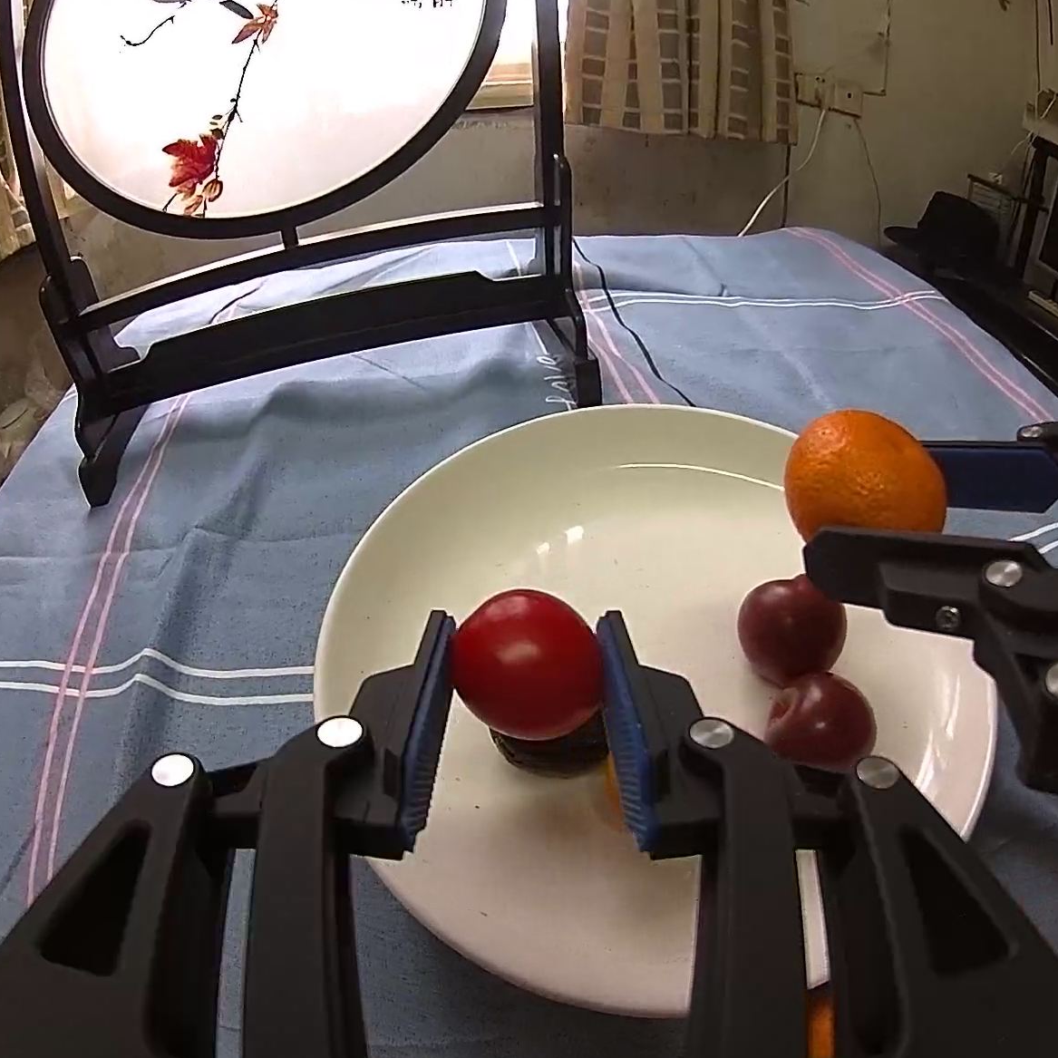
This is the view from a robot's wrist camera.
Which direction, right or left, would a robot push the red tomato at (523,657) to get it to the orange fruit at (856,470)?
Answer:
Right.
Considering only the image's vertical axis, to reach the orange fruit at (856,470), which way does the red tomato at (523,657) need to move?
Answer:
Up.
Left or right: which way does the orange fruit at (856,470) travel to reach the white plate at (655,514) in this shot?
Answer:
Left.
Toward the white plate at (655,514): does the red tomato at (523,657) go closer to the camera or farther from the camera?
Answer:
Farther.
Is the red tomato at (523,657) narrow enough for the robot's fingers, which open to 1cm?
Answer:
No.
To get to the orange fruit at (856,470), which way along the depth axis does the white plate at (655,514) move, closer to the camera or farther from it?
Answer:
Closer.
